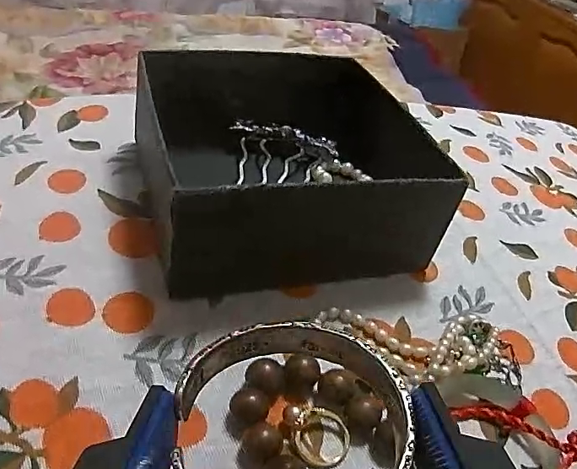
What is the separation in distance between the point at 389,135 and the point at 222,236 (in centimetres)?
12.2

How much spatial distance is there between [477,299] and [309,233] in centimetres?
10.0

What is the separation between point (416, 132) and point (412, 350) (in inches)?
4.19

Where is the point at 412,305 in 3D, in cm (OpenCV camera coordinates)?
(5.7, 3.3, 23.3)

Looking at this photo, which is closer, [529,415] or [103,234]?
[529,415]

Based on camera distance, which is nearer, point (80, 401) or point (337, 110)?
point (80, 401)

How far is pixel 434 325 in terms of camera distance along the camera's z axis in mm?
227

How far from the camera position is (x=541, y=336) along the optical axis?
0.23 meters

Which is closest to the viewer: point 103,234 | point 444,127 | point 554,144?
point 103,234

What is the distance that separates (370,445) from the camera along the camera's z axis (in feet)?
0.57

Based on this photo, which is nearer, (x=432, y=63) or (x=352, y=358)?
(x=352, y=358)

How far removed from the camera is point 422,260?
24.4 cm

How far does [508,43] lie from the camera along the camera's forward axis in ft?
5.46

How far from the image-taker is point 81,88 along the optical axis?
3.032ft

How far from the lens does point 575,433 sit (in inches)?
6.77

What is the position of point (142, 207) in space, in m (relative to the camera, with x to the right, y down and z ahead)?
(-0.072, -0.014, 0.250)

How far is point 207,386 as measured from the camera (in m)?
0.18

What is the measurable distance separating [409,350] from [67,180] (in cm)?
19.0

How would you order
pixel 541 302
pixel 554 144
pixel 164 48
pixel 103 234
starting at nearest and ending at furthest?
pixel 103 234 → pixel 541 302 → pixel 554 144 → pixel 164 48

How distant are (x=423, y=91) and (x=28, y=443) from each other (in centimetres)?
118.6

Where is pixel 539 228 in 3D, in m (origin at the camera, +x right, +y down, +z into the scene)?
(0.162, -0.006, 0.308)

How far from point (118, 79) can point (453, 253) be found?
0.89 metres

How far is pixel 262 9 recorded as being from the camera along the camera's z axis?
2.05 meters
